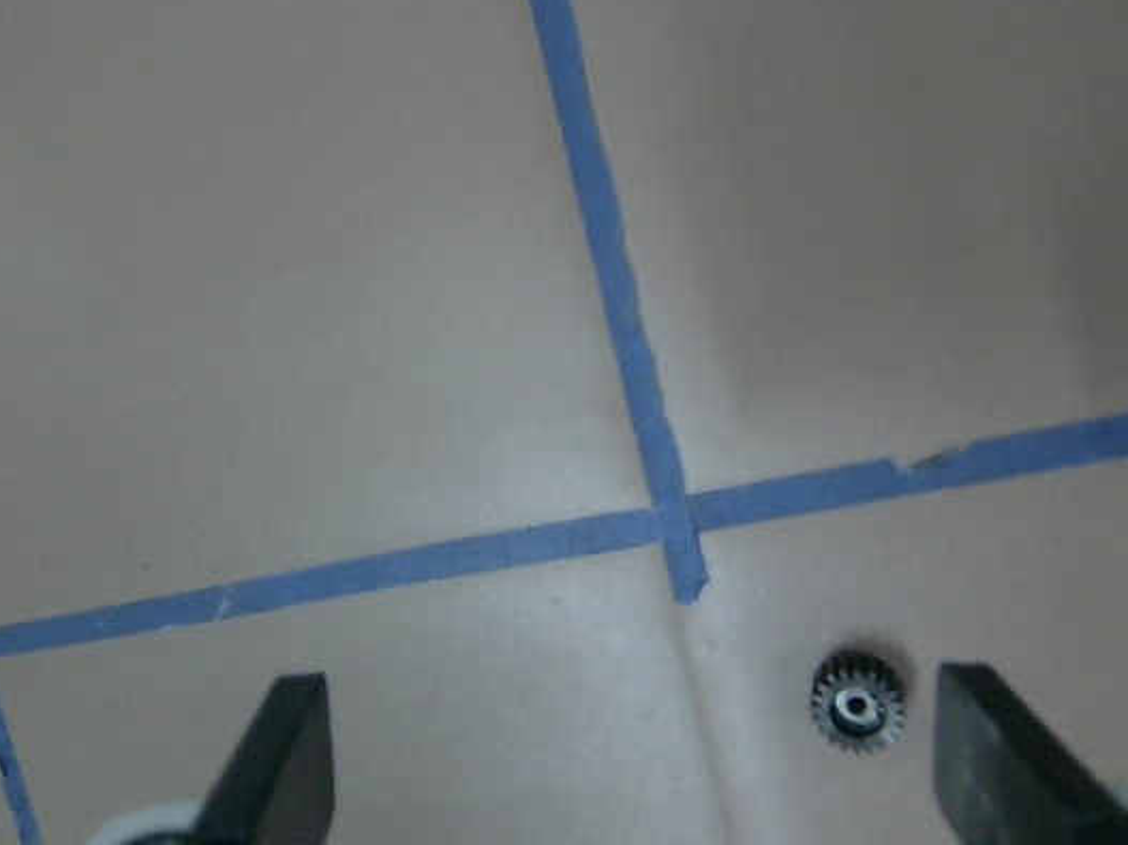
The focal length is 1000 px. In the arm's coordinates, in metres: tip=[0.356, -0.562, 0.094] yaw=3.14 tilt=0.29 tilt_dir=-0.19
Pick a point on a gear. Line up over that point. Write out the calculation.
Gear: pixel (857, 700)
Where the gripper would land: (706, 538)
Gap right in the picture ≈ 0.036 m
Gap up in the picture ≈ -0.038 m
Picture right, in the arm's axes = (cos(yaw), sin(yaw)) = (cos(3.14), sin(3.14)) = (-1.000, 0.002)
Picture up, in the arm's axes = (-sin(yaw), cos(yaw)) = (-0.002, -1.000)
Move = gap right × picture right + gap up × picture up = 0.036 × (-1.000, 0.002) + (-0.038) × (-0.002, -1.000) = (-0.036, 0.038) m
New position = tip + move = (0.356, -0.562) + (-0.036, 0.038) = (0.320, -0.524) m
Length of the move = √((-0.036)² + 0.038²) = 0.052 m
Lined up before moving (within 0.02 m)? 0.052 ≥ 0.02, so no
